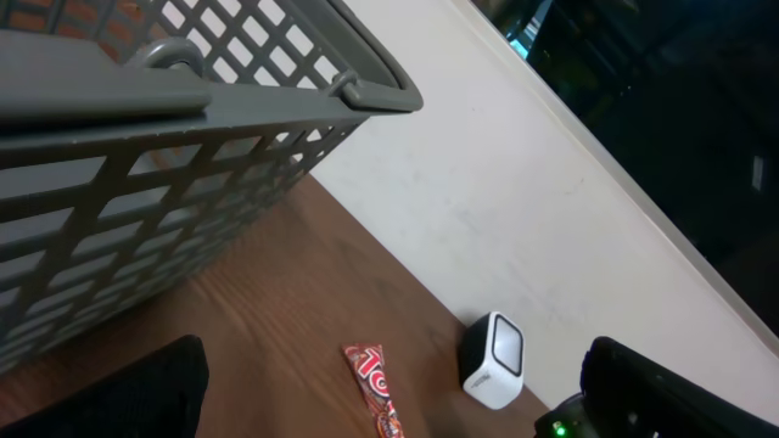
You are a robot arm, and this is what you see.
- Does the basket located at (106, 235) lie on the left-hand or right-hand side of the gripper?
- left
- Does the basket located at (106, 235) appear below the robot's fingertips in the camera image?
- no
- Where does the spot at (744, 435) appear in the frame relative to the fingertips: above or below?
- below
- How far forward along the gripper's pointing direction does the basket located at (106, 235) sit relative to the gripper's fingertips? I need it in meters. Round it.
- 0.06 meters
